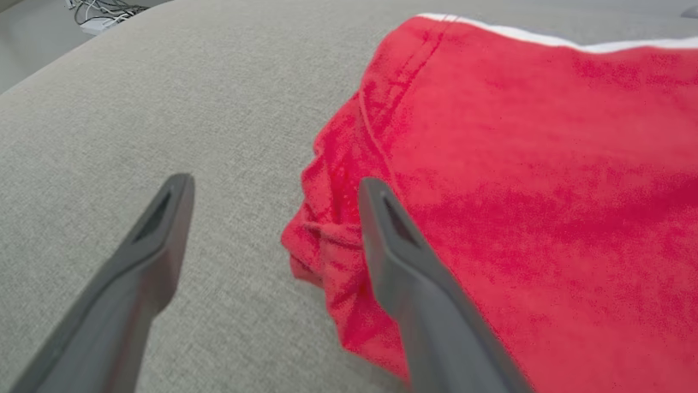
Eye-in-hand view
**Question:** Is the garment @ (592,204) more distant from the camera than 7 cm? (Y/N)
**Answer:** Y.

